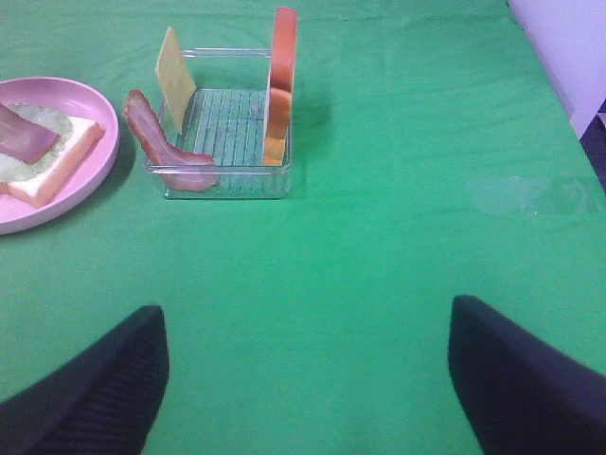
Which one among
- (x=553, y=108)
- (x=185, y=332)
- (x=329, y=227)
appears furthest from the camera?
(x=553, y=108)

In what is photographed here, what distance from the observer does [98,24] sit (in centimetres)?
65.1

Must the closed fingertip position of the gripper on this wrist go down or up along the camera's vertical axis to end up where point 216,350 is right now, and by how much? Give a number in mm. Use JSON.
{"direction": "down", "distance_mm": 76}

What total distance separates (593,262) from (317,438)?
0.934 feet

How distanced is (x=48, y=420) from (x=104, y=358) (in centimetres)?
2.0

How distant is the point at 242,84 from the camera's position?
57.5cm

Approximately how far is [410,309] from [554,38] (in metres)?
0.429

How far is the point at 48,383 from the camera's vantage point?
0.267ft

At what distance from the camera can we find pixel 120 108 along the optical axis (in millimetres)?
542

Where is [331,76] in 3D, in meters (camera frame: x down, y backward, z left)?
(-0.166, -0.587, -0.035)

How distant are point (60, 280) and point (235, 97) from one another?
278 millimetres

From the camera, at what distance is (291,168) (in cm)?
48.6

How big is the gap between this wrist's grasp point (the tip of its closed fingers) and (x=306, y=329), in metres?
0.262

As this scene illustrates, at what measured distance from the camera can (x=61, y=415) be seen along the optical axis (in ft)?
0.234

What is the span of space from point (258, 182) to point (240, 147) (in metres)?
0.070

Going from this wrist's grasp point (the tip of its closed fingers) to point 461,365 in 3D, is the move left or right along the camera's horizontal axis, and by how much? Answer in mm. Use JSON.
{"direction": "right", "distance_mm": 37}

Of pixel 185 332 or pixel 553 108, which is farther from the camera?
pixel 553 108

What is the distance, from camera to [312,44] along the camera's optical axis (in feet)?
2.067

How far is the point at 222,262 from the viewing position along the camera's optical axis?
413 millimetres

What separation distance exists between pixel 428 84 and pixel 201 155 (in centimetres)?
29.4

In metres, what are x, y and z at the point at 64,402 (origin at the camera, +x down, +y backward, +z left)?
(0.030, -0.075, 0.038)

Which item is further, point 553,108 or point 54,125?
point 553,108

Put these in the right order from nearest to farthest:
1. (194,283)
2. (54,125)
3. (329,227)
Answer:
(194,283) → (329,227) → (54,125)

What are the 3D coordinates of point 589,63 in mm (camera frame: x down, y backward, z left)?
(-165, -536, -321)

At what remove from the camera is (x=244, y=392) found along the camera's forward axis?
0.344m

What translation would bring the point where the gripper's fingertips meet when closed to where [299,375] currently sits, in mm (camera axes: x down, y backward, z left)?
(91, -231, 3)

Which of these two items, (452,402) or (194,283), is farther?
(194,283)
